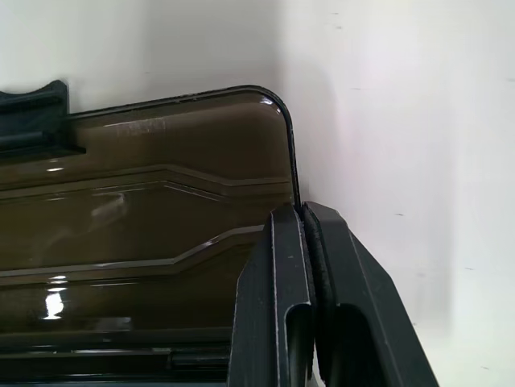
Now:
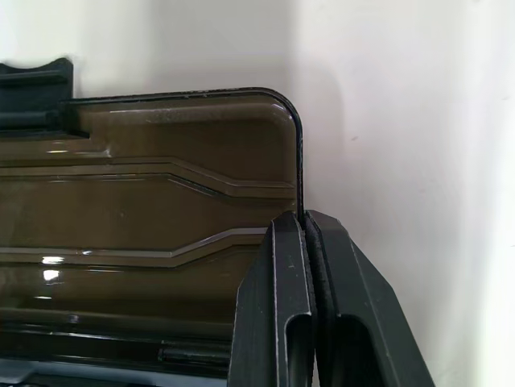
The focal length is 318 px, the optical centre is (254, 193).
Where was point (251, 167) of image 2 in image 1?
moved
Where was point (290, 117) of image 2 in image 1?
moved
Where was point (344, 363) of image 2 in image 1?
on the gripper
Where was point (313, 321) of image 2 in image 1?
on the gripper
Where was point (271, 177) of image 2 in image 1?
moved
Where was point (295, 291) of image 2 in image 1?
on the gripper
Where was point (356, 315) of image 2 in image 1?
on the gripper
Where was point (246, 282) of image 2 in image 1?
on the gripper
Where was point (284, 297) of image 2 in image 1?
on the gripper
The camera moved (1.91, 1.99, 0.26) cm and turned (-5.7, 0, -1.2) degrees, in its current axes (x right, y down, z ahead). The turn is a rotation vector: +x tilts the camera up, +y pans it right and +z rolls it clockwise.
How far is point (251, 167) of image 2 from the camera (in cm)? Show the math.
Match in image 1: it moved, so can't triangulate
Depth by eye ≈ 10.0 cm
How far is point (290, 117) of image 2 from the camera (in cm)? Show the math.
Match in image 1: it moved, so can't triangulate
Depth by eye ≈ 9.1 cm
